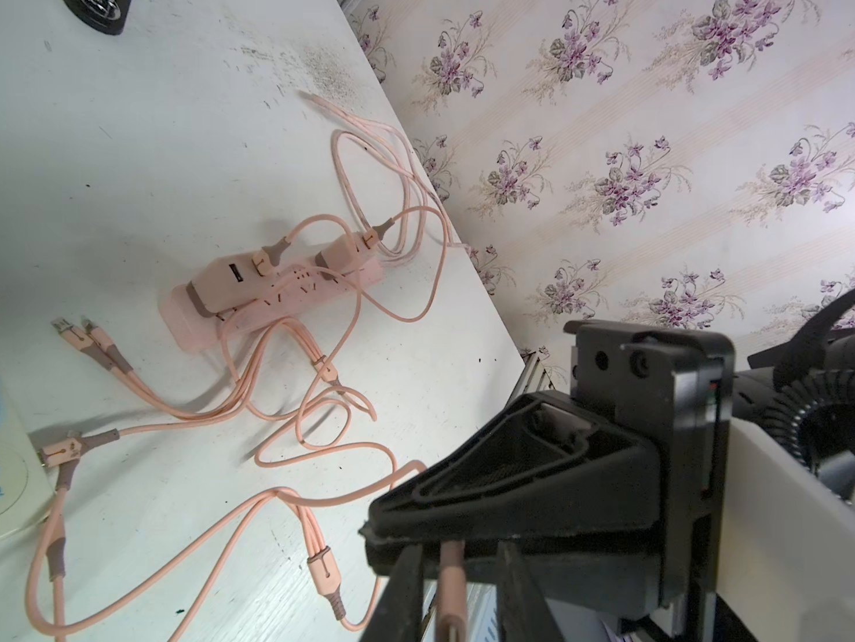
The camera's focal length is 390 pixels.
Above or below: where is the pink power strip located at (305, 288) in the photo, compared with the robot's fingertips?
In the photo, the pink power strip located at (305, 288) is above the robot's fingertips.
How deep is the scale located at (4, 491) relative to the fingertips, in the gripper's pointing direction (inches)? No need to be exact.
Close to 3 inches.
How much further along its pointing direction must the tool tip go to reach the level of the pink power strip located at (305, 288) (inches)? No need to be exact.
Close to 11 inches.
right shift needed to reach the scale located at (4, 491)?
No
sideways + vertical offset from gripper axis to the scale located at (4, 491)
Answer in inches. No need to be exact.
Go 9 inches left and 2 inches down.
